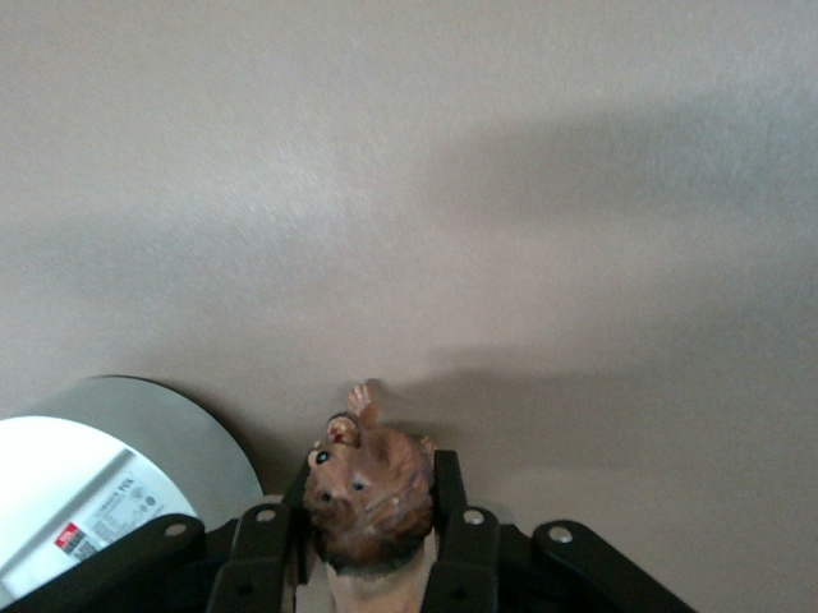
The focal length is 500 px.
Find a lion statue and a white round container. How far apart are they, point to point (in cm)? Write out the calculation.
Lion statue: at (372, 493), depth ≈ 12.1 cm
White round container: at (104, 471), depth ≈ 17.1 cm
Gap across the image ≈ 9.8 cm
Depth gap = 17.1 - 12.1 = 5.0 cm
Straight-line distance = √(gap across the image² + depth gap²) = √(9.8² + 5.0²) = 11.0 cm
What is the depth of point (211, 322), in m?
0.184
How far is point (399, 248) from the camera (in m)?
0.166
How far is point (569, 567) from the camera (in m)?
0.099
